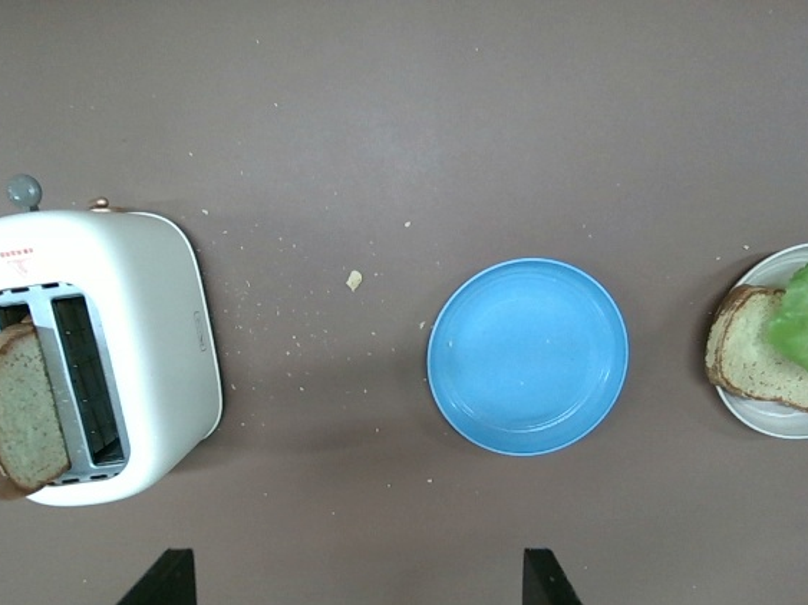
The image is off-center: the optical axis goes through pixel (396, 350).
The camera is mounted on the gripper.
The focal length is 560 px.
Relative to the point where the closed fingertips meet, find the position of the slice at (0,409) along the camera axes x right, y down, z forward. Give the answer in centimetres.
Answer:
(-24.3, -2.4, 18.9)
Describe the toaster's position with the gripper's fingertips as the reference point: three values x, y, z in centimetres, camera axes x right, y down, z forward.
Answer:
(-19.8, -11.3, 22.8)
